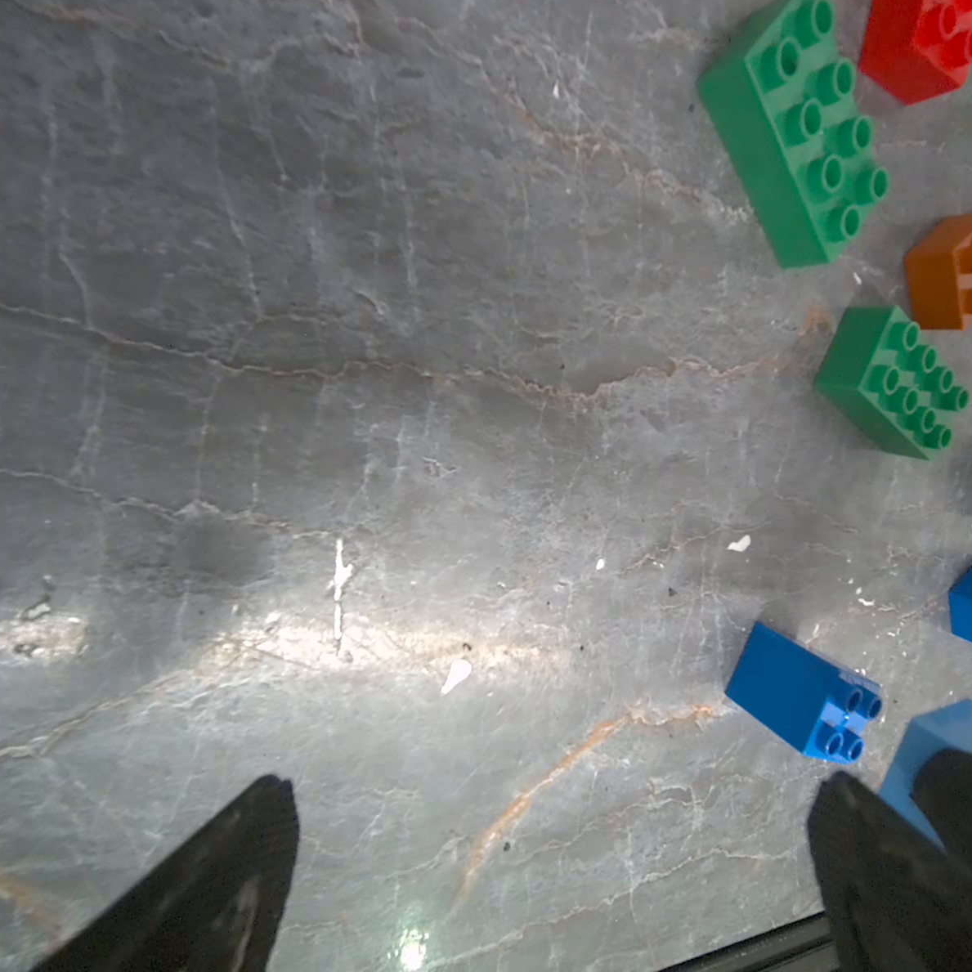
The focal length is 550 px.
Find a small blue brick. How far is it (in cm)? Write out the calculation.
Location: (813, 701)
Endpoints: (783, 738), (824, 658)
Span in pixels = sqrt((824 - 783)^2 + (738 - 658)^2) = 90 px
Actual span ≈ 3.1 cm
Depth = focal length * actual span / span in pixels = 550 * 3.1 / 90 = 18.9 cm
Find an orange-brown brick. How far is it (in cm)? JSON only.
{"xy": [960, 271], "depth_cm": 20.8}
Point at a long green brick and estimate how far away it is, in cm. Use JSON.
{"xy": [776, 91], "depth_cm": 14.9}
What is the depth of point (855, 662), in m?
0.27
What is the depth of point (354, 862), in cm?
16.1
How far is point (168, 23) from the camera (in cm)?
10.3
